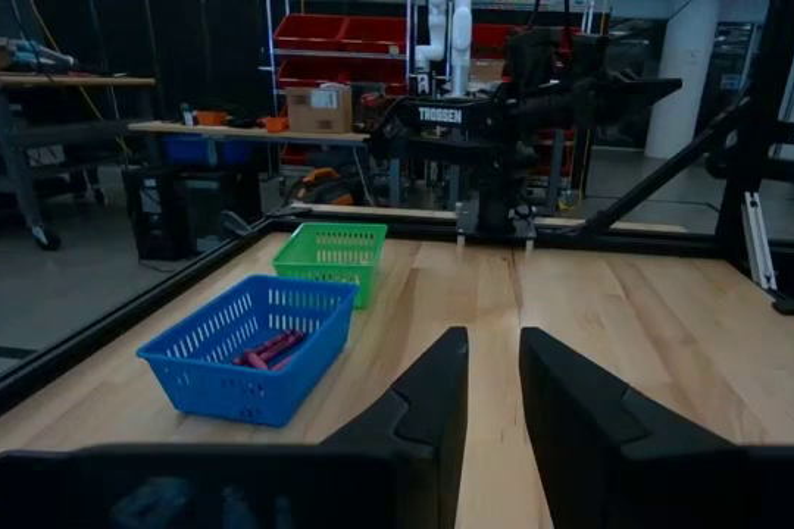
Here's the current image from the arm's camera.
Q: Which direction and how far sideways to align the fingertips with the blue basket near (x=271, y=306)?
A: Left 194mm
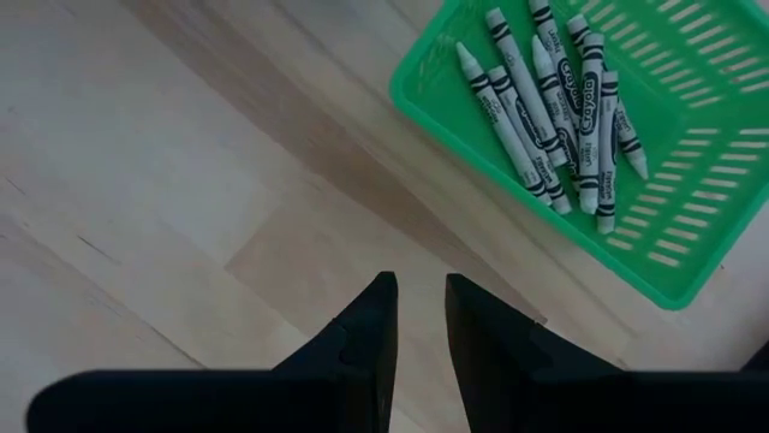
Q: Which direction and how far sideways to align the fingertips with the green basket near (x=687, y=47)?
A: Right 125mm
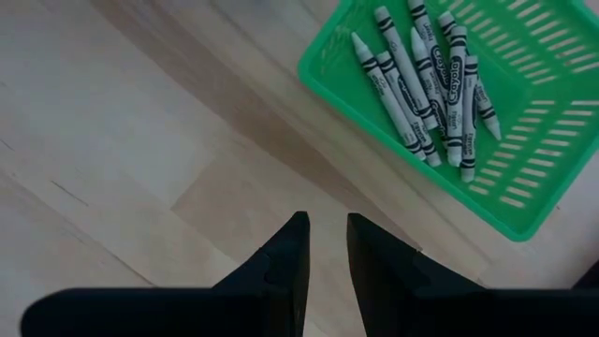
Q: Which direction and how far sideways to align the fingertips with the white crayon near (x=384, y=57)?
A: Right 41mm
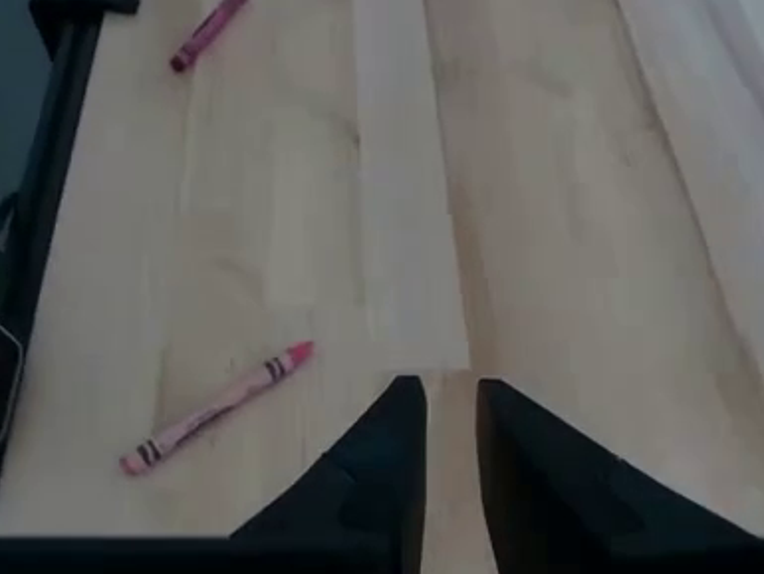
Q: Which direction and how far sideways to align the fingertips with the pink crayon near (x=280, y=366)?
A: Left 60mm
